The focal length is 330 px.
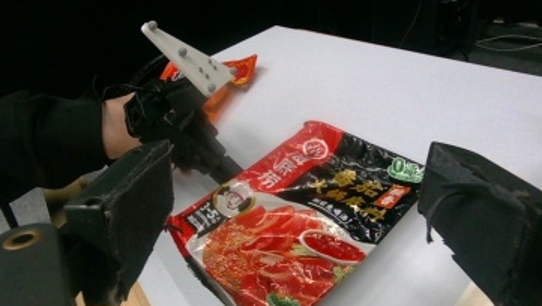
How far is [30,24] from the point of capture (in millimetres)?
889

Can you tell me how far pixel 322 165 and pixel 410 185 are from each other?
3.13 inches

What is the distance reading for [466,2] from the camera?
1.544 meters

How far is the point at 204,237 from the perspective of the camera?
0.891 feet

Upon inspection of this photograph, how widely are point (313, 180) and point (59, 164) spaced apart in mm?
238

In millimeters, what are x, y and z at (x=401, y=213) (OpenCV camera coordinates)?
(104, 49, 264)

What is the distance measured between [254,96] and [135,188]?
436mm

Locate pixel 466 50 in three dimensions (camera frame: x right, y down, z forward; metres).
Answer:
(0.985, -0.520, 1.649)

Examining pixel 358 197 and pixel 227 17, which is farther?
pixel 227 17

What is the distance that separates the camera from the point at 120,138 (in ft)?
0.978

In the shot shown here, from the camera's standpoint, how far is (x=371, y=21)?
1.486 metres

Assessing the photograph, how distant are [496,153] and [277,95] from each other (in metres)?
0.284

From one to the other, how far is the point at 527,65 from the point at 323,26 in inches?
38.45

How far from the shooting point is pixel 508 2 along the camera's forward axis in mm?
1827

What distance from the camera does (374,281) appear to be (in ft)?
0.810

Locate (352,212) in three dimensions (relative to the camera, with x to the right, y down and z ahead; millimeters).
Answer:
(66, 48, 270)

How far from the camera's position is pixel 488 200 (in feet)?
0.235

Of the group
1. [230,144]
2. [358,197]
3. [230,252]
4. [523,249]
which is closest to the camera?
[523,249]

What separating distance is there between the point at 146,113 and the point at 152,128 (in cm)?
1.5

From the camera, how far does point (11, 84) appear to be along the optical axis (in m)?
0.910

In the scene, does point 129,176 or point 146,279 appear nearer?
point 129,176

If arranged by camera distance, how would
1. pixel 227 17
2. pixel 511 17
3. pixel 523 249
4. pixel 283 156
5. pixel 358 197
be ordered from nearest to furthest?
pixel 523 249
pixel 358 197
pixel 283 156
pixel 227 17
pixel 511 17

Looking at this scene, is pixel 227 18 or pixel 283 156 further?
pixel 227 18
